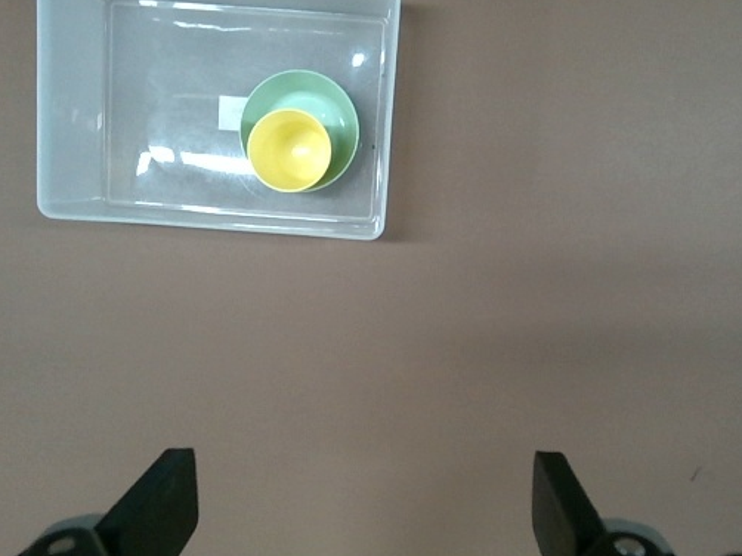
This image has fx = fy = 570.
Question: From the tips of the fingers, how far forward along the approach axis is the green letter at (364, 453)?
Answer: There isn't a green letter in this view.

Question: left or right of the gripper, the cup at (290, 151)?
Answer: left

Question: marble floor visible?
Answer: no

